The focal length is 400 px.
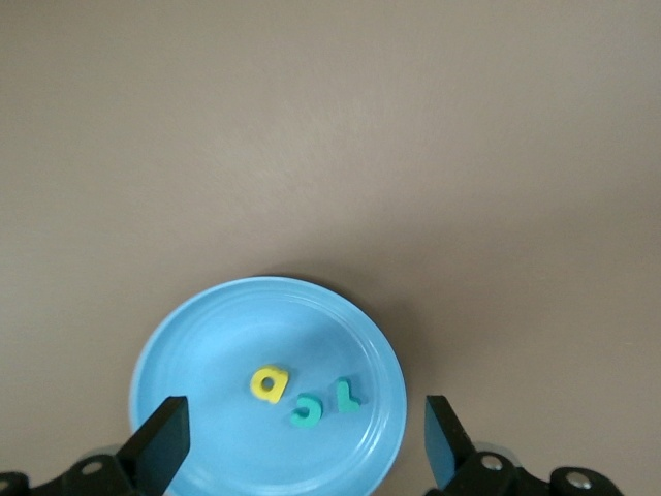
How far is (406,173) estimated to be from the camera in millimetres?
292

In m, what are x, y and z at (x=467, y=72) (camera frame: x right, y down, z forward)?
(0.096, -0.129, 0.285)

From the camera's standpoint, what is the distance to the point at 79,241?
29.2 cm

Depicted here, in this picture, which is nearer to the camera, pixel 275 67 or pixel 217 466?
pixel 275 67

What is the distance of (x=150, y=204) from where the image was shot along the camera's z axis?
0.953ft

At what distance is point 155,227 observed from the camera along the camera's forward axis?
0.293 m

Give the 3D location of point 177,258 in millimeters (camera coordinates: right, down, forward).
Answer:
(-116, 5, 296)

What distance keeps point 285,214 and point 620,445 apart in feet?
1.068

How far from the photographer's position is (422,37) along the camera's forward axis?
28.1 centimetres

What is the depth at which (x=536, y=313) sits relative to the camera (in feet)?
1.005

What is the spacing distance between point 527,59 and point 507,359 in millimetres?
223

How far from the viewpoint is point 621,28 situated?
28.3 cm

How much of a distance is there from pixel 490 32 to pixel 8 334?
0.418 m

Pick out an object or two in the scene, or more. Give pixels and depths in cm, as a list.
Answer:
- blue plate (207,341): 29.8 cm

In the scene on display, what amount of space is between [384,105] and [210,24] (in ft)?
0.441

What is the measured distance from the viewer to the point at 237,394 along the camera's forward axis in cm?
30.3
